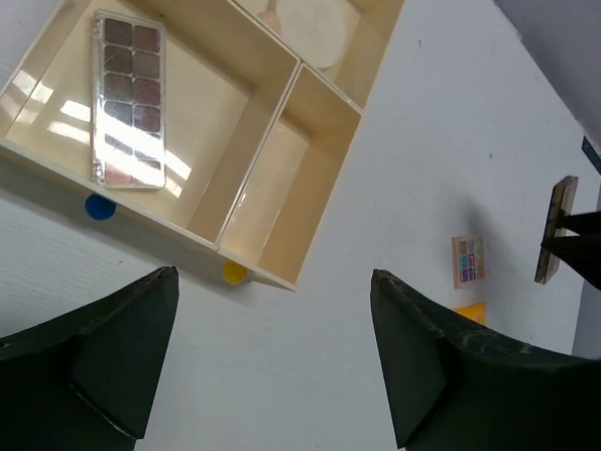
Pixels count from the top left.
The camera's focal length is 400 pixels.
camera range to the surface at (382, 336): 5.1in
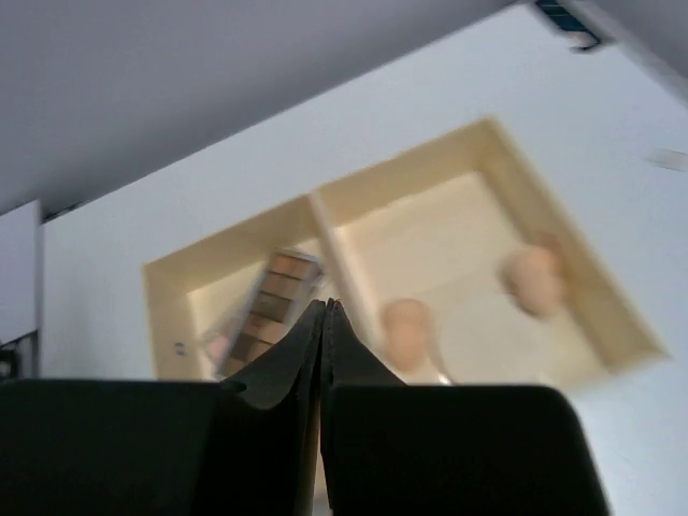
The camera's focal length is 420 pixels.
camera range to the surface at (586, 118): 16.2in
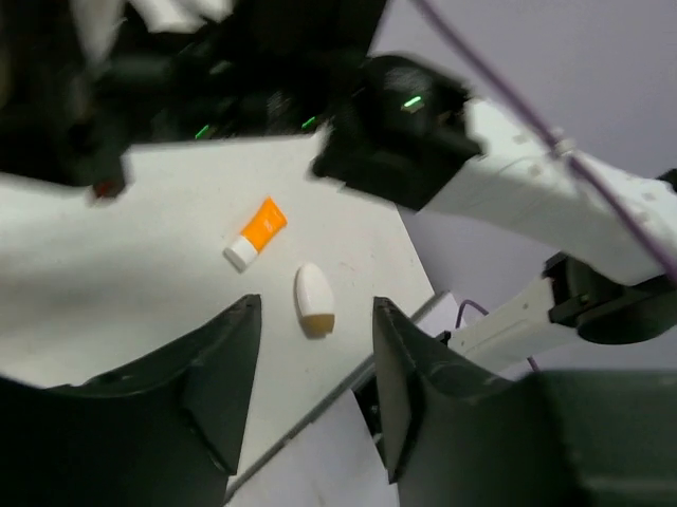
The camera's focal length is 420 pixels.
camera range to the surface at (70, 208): 15.0in
